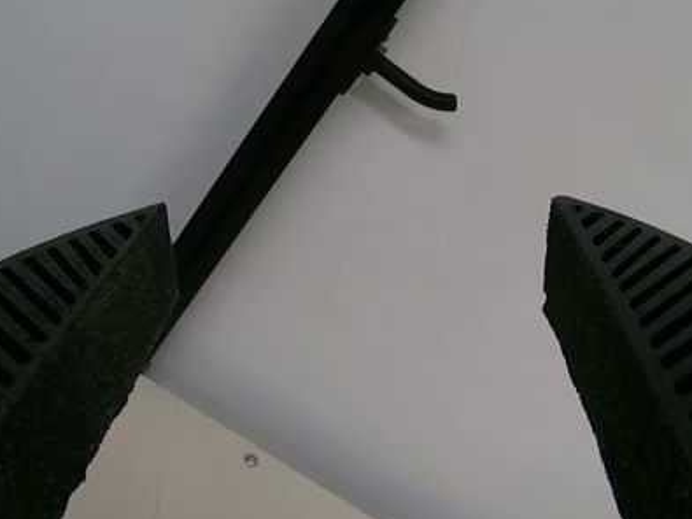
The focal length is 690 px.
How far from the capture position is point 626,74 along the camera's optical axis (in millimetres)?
520

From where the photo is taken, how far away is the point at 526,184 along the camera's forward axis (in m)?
0.572

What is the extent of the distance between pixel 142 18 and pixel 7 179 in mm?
201

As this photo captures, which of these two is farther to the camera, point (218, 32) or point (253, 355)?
point (253, 355)

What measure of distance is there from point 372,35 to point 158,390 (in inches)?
14.44

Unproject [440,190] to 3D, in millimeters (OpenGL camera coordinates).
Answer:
(82, 60, -586)

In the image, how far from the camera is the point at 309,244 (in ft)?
2.043

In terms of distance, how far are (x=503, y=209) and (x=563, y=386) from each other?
0.621ft

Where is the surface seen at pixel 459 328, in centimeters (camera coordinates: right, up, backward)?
(10.7, -6.4, -63.7)

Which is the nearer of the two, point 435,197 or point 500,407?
point 435,197

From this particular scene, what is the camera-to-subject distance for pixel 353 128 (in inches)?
22.59

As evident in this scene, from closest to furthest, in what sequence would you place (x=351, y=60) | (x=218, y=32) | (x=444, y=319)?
(x=351, y=60), (x=218, y=32), (x=444, y=319)

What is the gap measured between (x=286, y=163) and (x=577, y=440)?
0.392 meters

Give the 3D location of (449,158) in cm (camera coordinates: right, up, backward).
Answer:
(8.8, 8.6, -57.2)

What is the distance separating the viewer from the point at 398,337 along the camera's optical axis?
2.128ft

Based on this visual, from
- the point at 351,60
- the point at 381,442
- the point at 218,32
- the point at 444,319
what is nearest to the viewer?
the point at 351,60

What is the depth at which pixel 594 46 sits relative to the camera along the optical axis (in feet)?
1.693

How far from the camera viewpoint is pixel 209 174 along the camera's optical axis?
60.9 centimetres

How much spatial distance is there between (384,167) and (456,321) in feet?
0.529

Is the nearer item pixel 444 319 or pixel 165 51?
pixel 165 51

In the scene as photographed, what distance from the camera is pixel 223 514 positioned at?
1.902ft

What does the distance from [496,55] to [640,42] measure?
0.113 m

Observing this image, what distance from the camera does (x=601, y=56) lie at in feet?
1.701
